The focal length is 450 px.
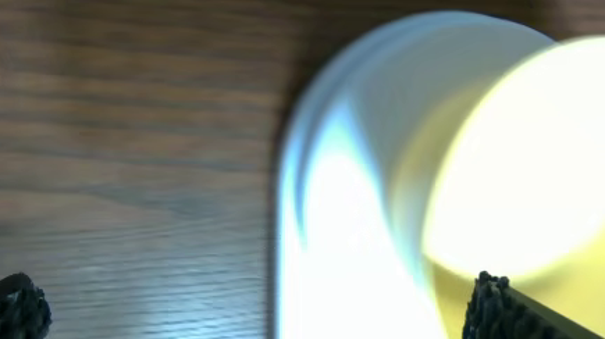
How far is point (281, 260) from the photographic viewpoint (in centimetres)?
18.6

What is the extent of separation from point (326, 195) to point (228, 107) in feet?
0.19

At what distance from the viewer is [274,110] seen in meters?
0.20

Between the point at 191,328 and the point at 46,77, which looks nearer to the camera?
the point at 46,77

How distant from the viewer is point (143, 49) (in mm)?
179

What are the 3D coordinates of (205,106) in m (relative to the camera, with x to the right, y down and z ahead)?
(-0.042, -0.027, 0.189)

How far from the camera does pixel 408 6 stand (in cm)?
21.0

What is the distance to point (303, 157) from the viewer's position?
17.5cm

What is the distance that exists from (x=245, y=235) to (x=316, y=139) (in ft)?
0.20

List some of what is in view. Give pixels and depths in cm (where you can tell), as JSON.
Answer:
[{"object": "pale-yellow bowl", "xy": [577, 188]}, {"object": "white scale", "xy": [340, 243], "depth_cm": 17.5}]

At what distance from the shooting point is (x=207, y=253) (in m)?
0.20

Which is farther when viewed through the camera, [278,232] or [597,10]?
[597,10]

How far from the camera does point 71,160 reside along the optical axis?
177mm

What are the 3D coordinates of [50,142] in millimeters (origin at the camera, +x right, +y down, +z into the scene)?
(-102, -11, 174)

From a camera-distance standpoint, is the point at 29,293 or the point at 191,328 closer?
the point at 29,293

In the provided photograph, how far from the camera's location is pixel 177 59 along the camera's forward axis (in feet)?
0.60

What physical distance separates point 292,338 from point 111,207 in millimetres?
93

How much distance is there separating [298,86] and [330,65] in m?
0.02
